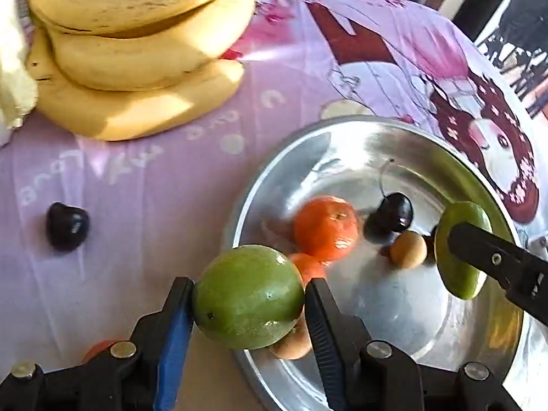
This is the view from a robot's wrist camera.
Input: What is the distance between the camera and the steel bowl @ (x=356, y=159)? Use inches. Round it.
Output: 10 inches
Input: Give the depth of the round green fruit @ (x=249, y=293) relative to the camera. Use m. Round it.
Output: 0.11 meters
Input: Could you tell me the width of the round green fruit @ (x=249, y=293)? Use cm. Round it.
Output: 4 centimeters
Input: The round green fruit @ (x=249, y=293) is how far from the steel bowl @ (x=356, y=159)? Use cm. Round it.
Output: 17 centimeters
